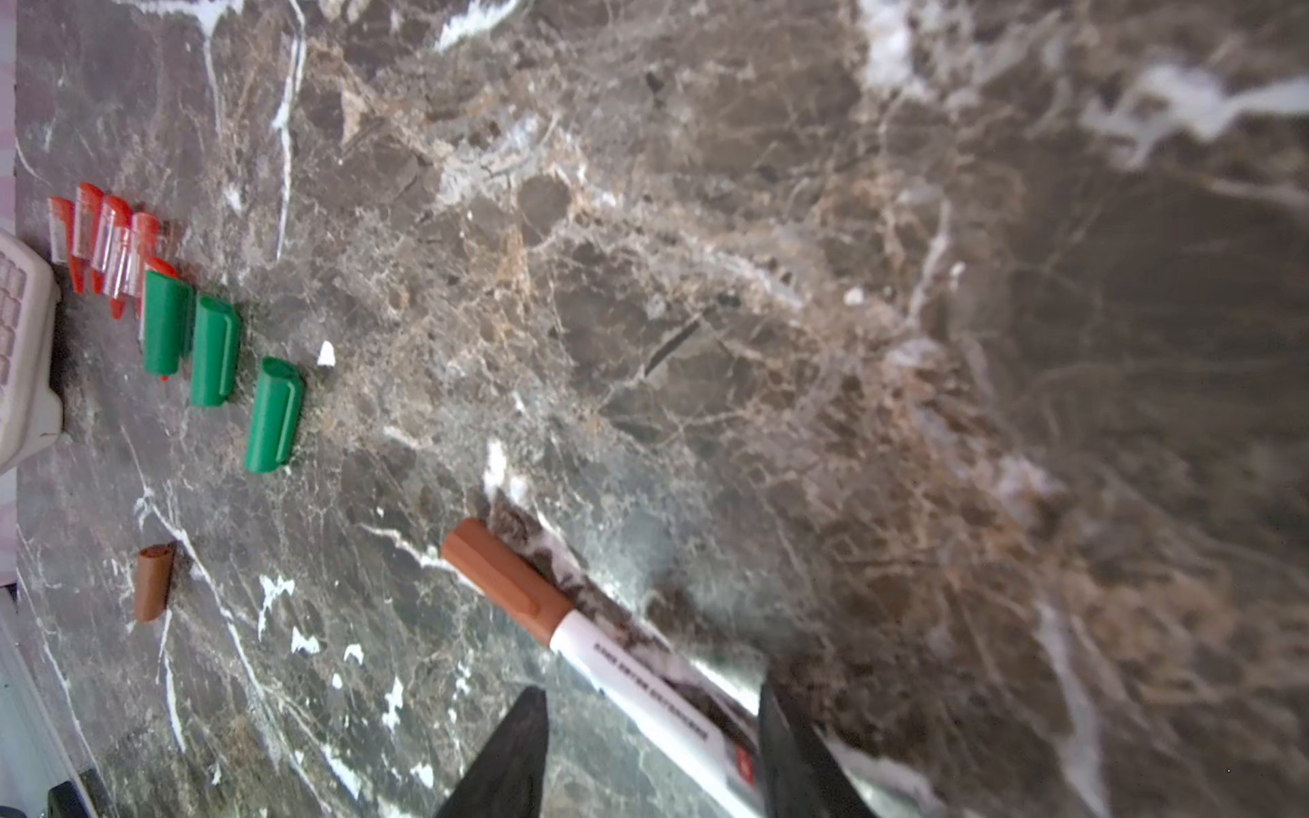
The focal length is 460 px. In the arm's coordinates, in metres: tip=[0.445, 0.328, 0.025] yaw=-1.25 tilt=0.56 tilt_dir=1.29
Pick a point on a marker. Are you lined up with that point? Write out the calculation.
Marker: at (675, 725)
Where the gripper would land: (672, 631)
Gap right in the image ≈ 0.005 m
Gap up in the image ≈ -0.012 m
Image right, in the arm's axes = (cos(yaw), sin(yaw)) = (cos(-1.25), sin(-1.25)) = (0.315, -0.949)
Image up, in the arm's axes = (-sin(yaw), cos(yaw)) = (0.949, 0.315)
Move = gap right × image right + gap up × image up = 0.005 × (0.315, -0.949) + (-0.012) × (0.949, 0.315) = (-0.010, -0.009) m
New position = tip + move = (0.445, 0.328) + (-0.010, -0.009) = (0.435, 0.319) m
Distance to move = √((-0.010)² + (-0.009)²) = 0.013 m
Lined up (within 0.02 m)? 0.013 < 0.02, so yes
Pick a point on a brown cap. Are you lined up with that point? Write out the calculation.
Brown cap: at (474, 552)
Where the gripper would land: (672, 631)
Gap right in the image ≈ -0.051 m
Gap up in the image ≈ 0.012 m
Image right, in the arm's axes = (cos(yaw), sin(yaw)) = (cos(-1.25), sin(-1.25)) = (0.315, -0.949)
Image up, in the arm's axes = (-sin(yaw), cos(yaw)) = (0.949, 0.315)
Move = gap right × image right + gap up × image up = -0.051 × (0.315, -0.949) + 0.012 × (0.949, 0.315) = (-0.005, 0.052) m
New position = tip + move = (0.445, 0.328) + (-0.005, 0.052) = (0.440, 0.380) m
Distance to move = √((-0.005)² + 0.052²) = 0.052 m
Lined up (within 0.02 m)? 0.052 ≥ 0.02, so no
